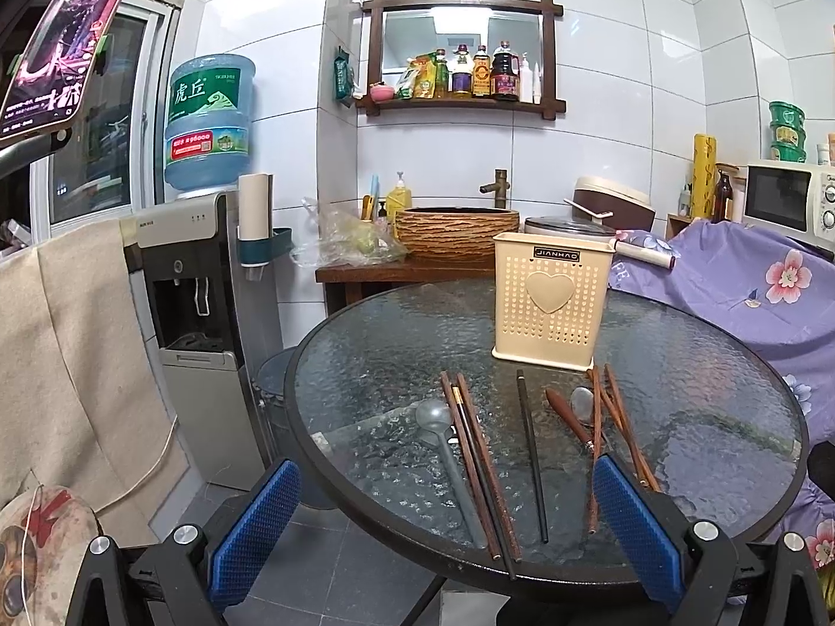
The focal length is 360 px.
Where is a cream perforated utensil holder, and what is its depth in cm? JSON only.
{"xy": [551, 304], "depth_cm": 41.7}
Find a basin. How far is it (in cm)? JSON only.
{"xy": [454, 233], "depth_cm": 94.6}
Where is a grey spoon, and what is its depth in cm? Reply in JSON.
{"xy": [449, 457], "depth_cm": 30.2}
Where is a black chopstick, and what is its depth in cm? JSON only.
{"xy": [532, 457], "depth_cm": 29.4}
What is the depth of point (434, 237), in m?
0.963
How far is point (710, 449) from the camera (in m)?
0.287
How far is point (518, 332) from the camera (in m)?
0.450
